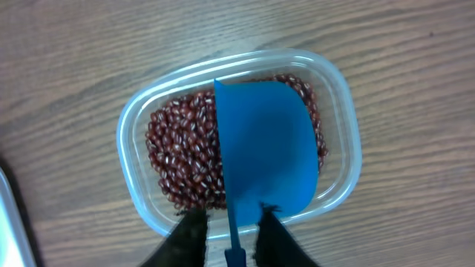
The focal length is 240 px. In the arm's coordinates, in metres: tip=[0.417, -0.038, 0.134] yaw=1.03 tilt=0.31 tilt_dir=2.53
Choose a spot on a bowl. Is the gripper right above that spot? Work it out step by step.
Bowl: at (254, 65)
Spot straight below the gripper: (232, 150)
Offset right in the image: about 0.013 m
Offset up in the image: about 0.071 m
Image right, in the arm's axes = (cos(yaw), sin(yaw)) = (cos(1.03), sin(1.03)) = (0.515, 0.857)
Image up, in the arm's axes = (-sin(yaw), cos(yaw)) = (-0.857, 0.515)
Move = offset right * image right + offset up * image up = 0.013 * (0.515, 0.857) + 0.071 * (-0.857, 0.515) = (-0.054, 0.048) m
New position = tip + move = (0.417, -0.038) + (-0.054, 0.048) = (0.363, 0.010) m
Distance to move = sqrt((-0.054)^2 + 0.048^2) = 0.072 m
Lined up (within 0.02 m)? 0.072 >= 0.02, so no
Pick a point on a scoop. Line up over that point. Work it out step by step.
Scoop: at (268, 144)
Spot straight below the gripper: (232, 150)
Offset right in the image: about 0.017 m
Offset up in the image: about 0.026 m
Image right, in the arm's axes = (cos(yaw), sin(yaw)) = (cos(1.03), sin(1.03)) = (0.515, 0.857)
Image up, in the arm's axes = (-sin(yaw), cos(yaw)) = (-0.857, 0.515)
Move = offset right * image right + offset up * image up = 0.017 * (0.515, 0.857) + 0.026 * (-0.857, 0.515) = (-0.014, 0.028) m
New position = tip + move = (0.417, -0.038) + (-0.014, 0.028) = (0.403, -0.010) m
Distance to move = sqrt((-0.014)^2 + 0.028^2) = 0.031 m
Lined up to begin with (within 0.02 m)? 0.031 >= 0.02, so no
